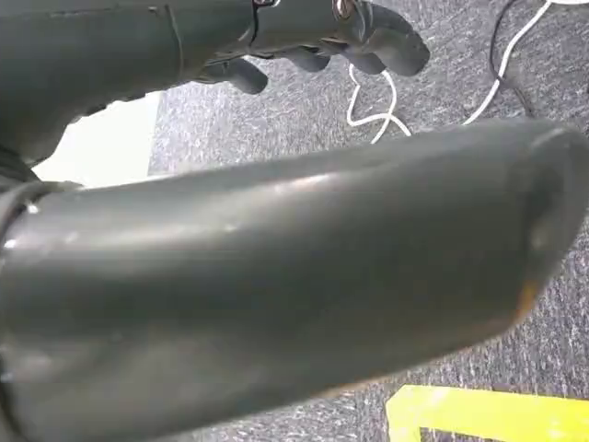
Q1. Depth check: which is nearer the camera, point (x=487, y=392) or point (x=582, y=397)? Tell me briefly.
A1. That's point (x=582, y=397).

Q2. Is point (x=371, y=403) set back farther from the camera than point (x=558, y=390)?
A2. Yes.

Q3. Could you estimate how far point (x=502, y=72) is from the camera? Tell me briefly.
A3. Roughly 23 inches.

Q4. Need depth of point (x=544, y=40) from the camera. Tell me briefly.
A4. It's roughly 22 inches from the lens.

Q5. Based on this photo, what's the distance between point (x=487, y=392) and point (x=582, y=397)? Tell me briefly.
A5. It's about 4 inches.

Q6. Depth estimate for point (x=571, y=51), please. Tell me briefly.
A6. It's about 21 inches away.

